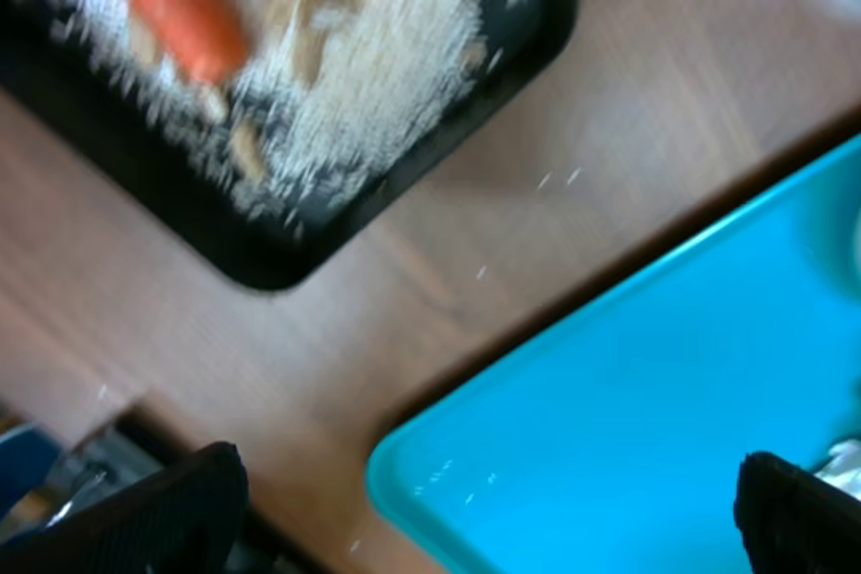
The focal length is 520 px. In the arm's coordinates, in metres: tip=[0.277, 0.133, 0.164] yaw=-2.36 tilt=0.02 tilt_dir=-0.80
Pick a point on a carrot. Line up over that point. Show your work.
Carrot: pixel (195, 24)
Going straight down, the gripper lands at: (492, 205)
Gap right in the picture ~ -0.110 m
Gap up in the picture ~ 0.078 m
Picture right, in the arm's axes = (cos(yaw), sin(yaw)) = (cos(-2.36), sin(-2.36)) = (-0.710, -0.704)
Picture up, in the arm's axes = (-sin(yaw), cos(yaw)) = (0.704, -0.710)
Move = gap right * picture right + gap up * picture up = -0.110 * (-0.710, -0.704) + 0.078 * (0.704, -0.710) = (0.133, 0.022) m
Target = tip + move = (0.277, 0.133) + (0.133, 0.022) = (0.410, 0.155) m
Distance to move = sqrt(0.133**2 + 0.022**2) = 0.135 m
Lined up already (within 0.02 m)? 0.135 >= 0.02, so no
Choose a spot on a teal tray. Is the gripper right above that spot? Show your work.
Teal tray: pixel (560, 472)
Going straight down, the gripper lands at: (492, 205)
Gap right in the picture ~ 0.043 m
Gap up in the picture ~ -0.170 m
Picture right, in the arm's axes = (cos(yaw), sin(yaw)) = (cos(-2.36), sin(-2.36)) = (-0.710, -0.704)
Picture up, in the arm's axes = (-sin(yaw), cos(yaw)) = (0.704, -0.710)
Move = gap right * picture right + gap up * picture up = 0.043 * (-0.710, -0.704) + (-0.170) * (0.704, -0.710) = (-0.150, 0.090) m
Target = tip + move = (0.277, 0.133) + (-0.150, 0.090) = (0.127, 0.223) m
Distance to move = sqrt((-0.150)**2 + 0.090**2) = 0.175 m
Lined up (within 0.02 m)? 0.175 >= 0.02, so no
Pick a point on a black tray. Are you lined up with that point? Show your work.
Black tray: pixel (265, 255)
Going straight down, the gripper lands at: (492, 205)
Gap right in the picture ~ -0.110 m
Gap up in the picture ~ -0.022 m
Picture right, in the arm's axes = (cos(yaw), sin(yaw)) = (cos(-2.36), sin(-2.36)) = (-0.710, -0.704)
Picture up, in the arm's axes = (-sin(yaw), cos(yaw)) = (0.704, -0.710)
Move = gap right * picture right + gap up * picture up = -0.110 * (-0.710, -0.704) + (-0.022) * (0.704, -0.710) = (0.063, 0.093) m
Target = tip + move = (0.277, 0.133) + (0.063, 0.093) = (0.340, 0.226) m
Distance to move = sqrt(0.063**2 + 0.093**2) = 0.112 m
Lined up (within 0.02 m)? 0.112 >= 0.02, so no
